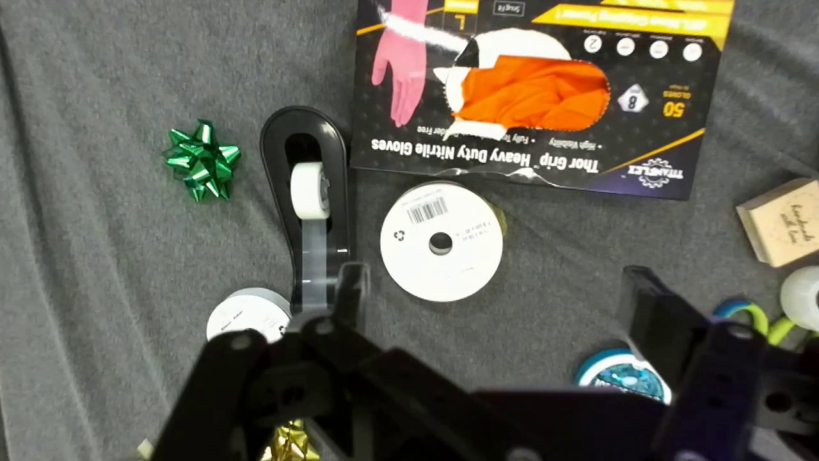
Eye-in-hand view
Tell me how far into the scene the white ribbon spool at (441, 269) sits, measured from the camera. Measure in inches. The depth is 15.4 in.
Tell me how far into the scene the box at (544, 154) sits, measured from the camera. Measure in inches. The depth is 12.7 in.
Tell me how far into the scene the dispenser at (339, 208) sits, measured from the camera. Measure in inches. The depth is 13.9 in.
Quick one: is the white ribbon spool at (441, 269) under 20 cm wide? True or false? true
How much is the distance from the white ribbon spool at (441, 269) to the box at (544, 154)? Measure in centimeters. ~12.8 cm
